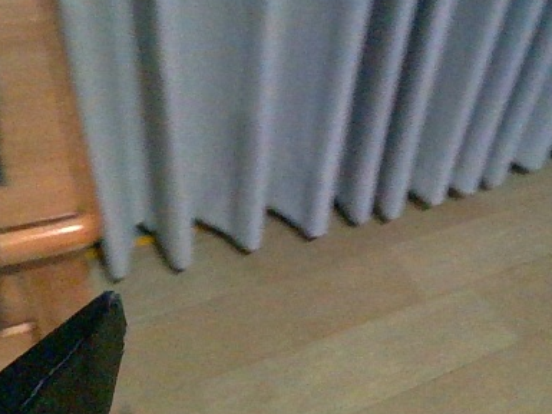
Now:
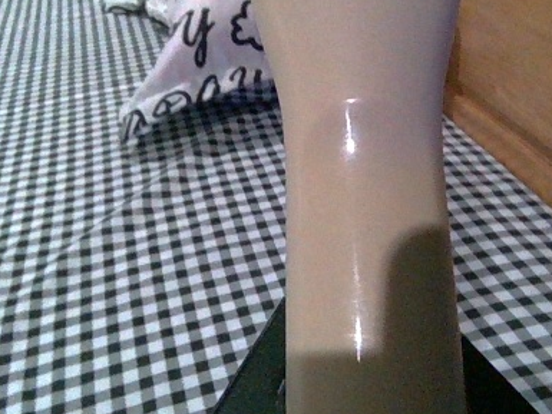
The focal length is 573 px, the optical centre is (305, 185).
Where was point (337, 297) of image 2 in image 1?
moved
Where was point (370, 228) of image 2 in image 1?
moved
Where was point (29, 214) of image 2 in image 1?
out of view
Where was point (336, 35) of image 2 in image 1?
moved
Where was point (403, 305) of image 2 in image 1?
moved
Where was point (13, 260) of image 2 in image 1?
out of view
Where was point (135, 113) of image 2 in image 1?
out of view
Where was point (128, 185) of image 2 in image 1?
out of view
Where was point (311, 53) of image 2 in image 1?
moved
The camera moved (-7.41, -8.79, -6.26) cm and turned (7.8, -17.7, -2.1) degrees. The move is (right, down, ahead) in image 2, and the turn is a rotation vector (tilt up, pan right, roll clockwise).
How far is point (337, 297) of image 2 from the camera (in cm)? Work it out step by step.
Same point in image 1: it moved, so can't triangulate
Depth by eye ≈ 7.2 cm
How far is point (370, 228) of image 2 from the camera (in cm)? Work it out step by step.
Same point in image 1: it moved, so can't triangulate
Depth by eye ≈ 7.5 cm
